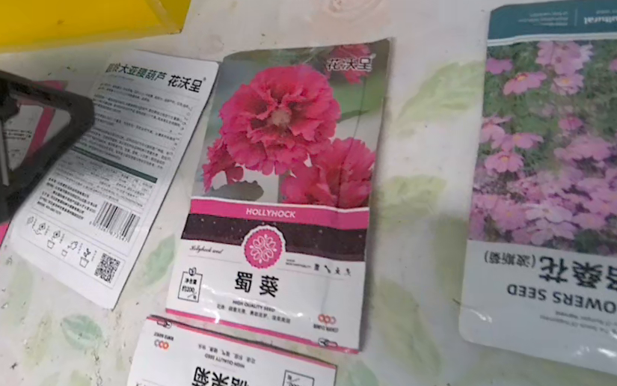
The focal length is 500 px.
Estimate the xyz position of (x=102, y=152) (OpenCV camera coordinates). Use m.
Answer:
(-0.150, -0.026, 0.348)

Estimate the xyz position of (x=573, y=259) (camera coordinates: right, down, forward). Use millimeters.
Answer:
(105, 24, 259)

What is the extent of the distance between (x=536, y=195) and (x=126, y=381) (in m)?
0.229

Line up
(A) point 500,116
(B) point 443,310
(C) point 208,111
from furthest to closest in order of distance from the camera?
(C) point 208,111 > (A) point 500,116 > (B) point 443,310

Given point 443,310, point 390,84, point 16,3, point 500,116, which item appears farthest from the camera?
point 16,3

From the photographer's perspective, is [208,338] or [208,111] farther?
[208,111]

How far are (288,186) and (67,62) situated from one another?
23.4cm

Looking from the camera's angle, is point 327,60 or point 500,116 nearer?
point 500,116

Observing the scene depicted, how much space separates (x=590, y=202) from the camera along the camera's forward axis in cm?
26.6

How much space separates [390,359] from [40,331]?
0.712 ft

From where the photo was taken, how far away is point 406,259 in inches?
10.93

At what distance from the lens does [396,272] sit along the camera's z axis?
0.276 meters

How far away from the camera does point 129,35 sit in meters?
0.387

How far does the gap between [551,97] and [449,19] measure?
6.9 centimetres

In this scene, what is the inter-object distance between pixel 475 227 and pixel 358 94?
9.3cm

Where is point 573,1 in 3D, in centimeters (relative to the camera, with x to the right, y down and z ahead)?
(12.9, -9.3, 30.4)

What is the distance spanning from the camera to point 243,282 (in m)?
0.288

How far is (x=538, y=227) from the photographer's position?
0.267 m

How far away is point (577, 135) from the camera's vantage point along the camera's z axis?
0.278 m

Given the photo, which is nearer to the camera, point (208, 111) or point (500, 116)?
point (500, 116)

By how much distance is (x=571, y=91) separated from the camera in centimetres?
28.6

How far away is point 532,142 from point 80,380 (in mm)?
273

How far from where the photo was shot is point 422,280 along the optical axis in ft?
0.895
